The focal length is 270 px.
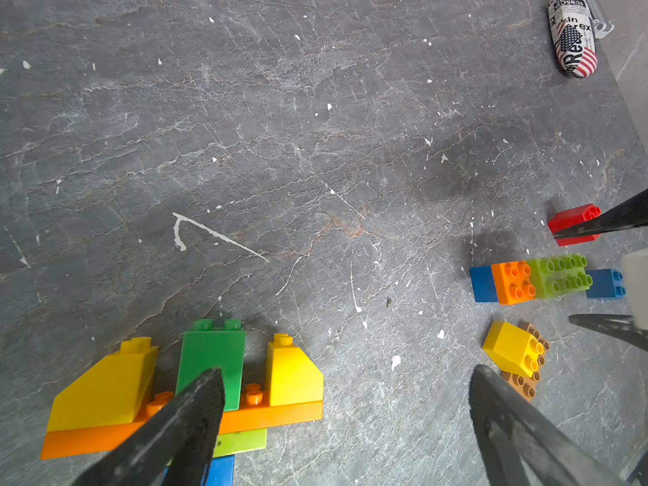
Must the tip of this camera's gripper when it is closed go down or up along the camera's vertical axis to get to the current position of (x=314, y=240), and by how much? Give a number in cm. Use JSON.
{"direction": "up", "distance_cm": 4.9}

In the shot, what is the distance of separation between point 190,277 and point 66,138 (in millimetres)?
109

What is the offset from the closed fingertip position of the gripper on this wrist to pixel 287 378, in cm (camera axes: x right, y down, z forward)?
(-2.8, 2.6, 6.6)

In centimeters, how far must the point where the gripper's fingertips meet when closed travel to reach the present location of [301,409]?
8.0

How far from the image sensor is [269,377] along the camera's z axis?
0.535 feet

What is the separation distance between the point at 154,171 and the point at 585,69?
1.895ft

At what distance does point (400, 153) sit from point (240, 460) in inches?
10.10

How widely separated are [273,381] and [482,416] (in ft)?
0.36

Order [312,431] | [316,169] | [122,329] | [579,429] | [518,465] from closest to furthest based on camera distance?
[518,465] → [122,329] → [312,431] → [316,169] → [579,429]

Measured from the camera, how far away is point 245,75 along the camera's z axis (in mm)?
224

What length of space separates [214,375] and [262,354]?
0.324 feet

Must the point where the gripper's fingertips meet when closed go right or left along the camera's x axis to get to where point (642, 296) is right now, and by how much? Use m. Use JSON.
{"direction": "right", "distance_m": 0.122}

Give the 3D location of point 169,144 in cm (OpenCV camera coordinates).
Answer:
(-10.7, -6.5, 19.6)

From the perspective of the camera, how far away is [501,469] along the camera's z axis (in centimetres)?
7.8

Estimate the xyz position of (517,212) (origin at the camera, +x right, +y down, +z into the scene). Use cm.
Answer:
(22.7, -3.3, 29.9)

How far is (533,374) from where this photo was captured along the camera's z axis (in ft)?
0.81

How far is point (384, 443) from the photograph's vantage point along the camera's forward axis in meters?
0.20

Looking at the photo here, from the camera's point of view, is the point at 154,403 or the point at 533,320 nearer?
the point at 154,403

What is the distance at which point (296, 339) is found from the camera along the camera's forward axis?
199 mm

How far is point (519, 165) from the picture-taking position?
0.32 m

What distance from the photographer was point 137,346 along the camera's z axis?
15.0 centimetres

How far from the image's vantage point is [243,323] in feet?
0.62

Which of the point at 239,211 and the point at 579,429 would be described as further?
the point at 579,429

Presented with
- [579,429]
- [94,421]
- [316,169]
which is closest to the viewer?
[94,421]

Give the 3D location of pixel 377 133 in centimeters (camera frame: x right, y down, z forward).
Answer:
(5.2, -9.9, 25.5)

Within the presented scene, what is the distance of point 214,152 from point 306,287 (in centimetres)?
11.5
